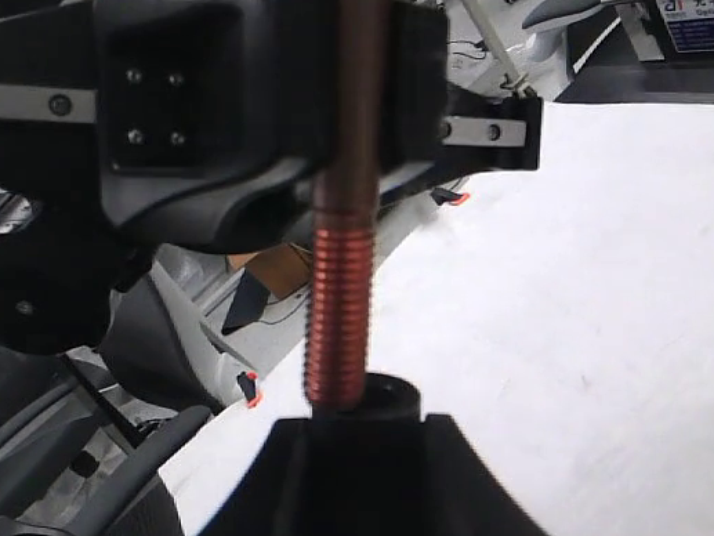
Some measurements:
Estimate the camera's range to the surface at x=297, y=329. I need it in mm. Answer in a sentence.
Seen from the camera, the surface at x=297, y=329 lies at a depth of 2922 mm.
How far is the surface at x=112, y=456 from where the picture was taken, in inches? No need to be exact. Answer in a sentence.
The distance from the camera to the surface at x=112, y=456 is 96 in.
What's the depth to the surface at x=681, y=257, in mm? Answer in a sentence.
From the lens, the surface at x=681, y=257 is about 495 mm away.
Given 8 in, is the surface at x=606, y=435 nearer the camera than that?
no
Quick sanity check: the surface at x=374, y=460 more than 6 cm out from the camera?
yes
